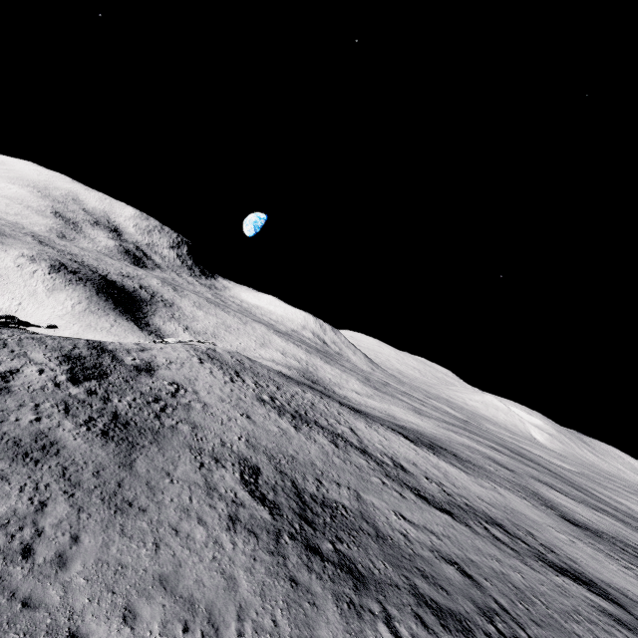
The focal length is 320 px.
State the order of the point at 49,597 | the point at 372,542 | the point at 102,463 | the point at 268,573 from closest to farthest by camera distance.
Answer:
the point at 49,597, the point at 268,573, the point at 102,463, the point at 372,542

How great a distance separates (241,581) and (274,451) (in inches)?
440

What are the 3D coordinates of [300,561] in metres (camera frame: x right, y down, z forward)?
(-0.64, 8.47, 11.12)

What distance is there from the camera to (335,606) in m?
9.78

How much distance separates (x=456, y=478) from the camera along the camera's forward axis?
111 feet

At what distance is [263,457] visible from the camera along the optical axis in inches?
742

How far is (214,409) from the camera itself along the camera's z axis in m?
23.1

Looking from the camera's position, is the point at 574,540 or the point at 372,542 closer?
the point at 372,542

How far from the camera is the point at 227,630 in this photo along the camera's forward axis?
25.1ft

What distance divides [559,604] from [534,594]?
4.56 ft

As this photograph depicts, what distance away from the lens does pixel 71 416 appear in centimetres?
1458

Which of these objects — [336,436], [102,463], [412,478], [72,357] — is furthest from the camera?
[336,436]

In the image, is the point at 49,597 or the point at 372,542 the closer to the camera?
the point at 49,597

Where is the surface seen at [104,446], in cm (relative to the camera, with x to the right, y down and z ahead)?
(-905, 536, 1345)

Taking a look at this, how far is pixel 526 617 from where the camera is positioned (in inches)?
530

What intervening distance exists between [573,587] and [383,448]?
1668 centimetres

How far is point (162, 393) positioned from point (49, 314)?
74203 mm

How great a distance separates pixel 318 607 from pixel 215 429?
12393mm

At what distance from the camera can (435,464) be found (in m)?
36.2

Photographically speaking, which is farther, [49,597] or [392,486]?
[392,486]

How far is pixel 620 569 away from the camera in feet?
87.9

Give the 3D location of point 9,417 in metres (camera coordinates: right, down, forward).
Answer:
(-12.21, 3.87, 12.59)

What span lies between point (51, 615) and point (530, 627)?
16.6 meters
